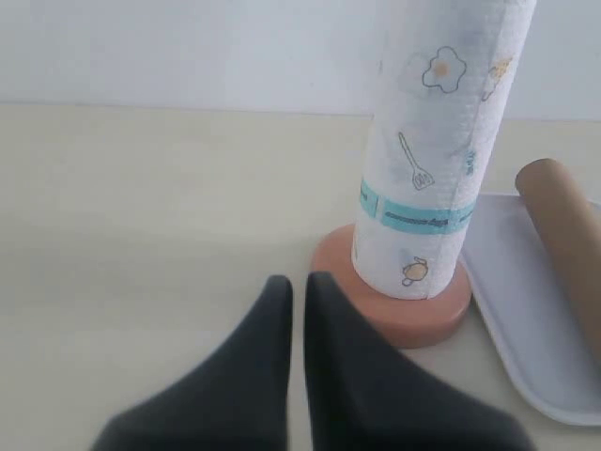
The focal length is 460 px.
pixel (227,74) depth estimate (m) ... 0.650
pixel (14,53) z distance from camera (m) ... 0.623
pixel (207,264) camera depth (m) ... 0.400
